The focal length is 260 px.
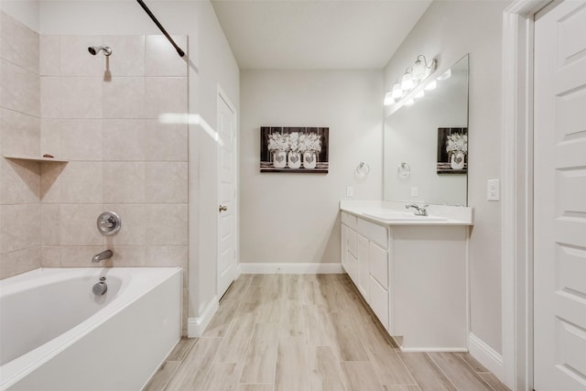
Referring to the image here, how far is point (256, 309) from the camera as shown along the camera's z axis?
2.29 meters

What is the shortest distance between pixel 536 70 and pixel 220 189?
2.31 m

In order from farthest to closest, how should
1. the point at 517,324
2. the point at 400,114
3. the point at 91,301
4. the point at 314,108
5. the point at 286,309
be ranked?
the point at 314,108, the point at 400,114, the point at 286,309, the point at 91,301, the point at 517,324

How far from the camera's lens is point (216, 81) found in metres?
2.29

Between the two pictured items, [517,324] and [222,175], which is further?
[222,175]

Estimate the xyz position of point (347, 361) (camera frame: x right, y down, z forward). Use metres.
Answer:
(0.34, 1.03, 1.59)

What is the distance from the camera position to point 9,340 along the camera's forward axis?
1.38 metres

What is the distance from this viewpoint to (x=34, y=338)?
150cm

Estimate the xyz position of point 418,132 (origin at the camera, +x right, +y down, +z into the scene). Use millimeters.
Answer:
(1160, -582, 2371)

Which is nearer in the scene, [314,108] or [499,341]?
[499,341]

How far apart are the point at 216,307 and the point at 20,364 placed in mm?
1532

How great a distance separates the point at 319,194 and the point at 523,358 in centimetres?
228

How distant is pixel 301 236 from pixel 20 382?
2.68 meters

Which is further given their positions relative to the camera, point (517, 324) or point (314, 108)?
point (314, 108)

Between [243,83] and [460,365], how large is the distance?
341 centimetres

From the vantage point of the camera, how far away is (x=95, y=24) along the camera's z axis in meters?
1.83

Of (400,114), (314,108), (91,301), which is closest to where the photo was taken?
(91,301)

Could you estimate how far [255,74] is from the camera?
3.27 metres

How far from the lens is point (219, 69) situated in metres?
2.37

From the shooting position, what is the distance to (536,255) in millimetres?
1313

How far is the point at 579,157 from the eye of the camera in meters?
1.11

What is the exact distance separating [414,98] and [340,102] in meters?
1.04

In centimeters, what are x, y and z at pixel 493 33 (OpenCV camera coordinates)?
(116, -94, 149)
